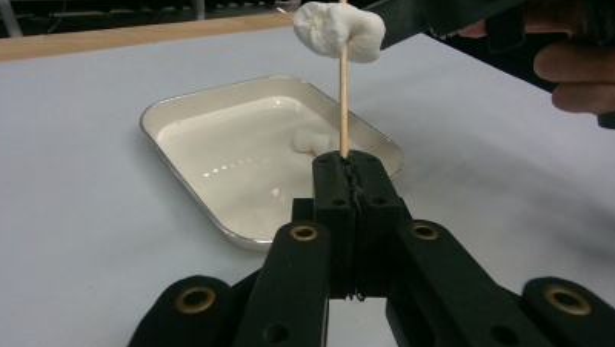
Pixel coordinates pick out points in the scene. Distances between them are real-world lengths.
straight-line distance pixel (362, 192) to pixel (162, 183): 165mm.
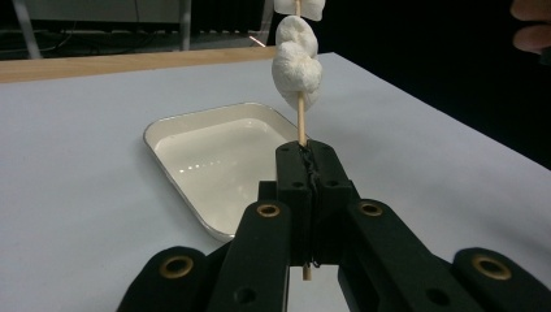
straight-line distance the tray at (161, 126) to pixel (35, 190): 106mm.
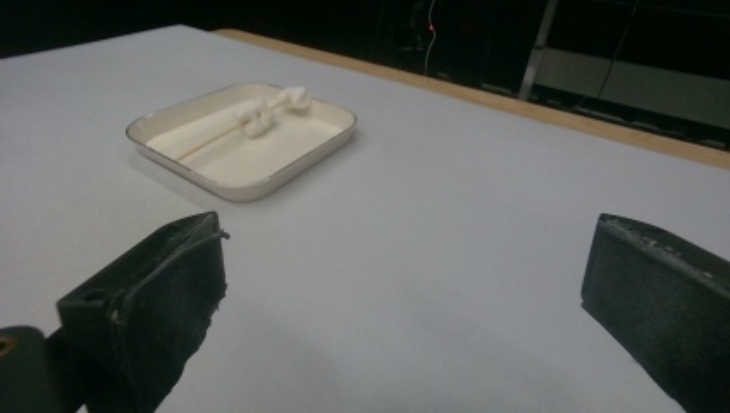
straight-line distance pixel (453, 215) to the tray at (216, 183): 164mm.
